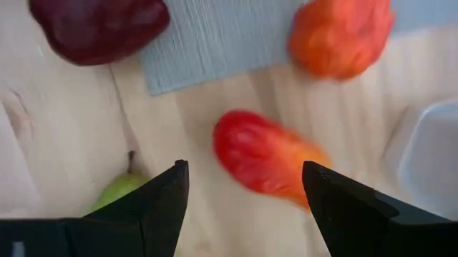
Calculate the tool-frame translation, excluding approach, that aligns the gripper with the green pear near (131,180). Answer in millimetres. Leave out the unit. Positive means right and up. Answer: [-93, -55]
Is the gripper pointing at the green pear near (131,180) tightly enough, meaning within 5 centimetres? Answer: no
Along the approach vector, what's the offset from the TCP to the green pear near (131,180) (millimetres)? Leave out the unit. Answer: 76
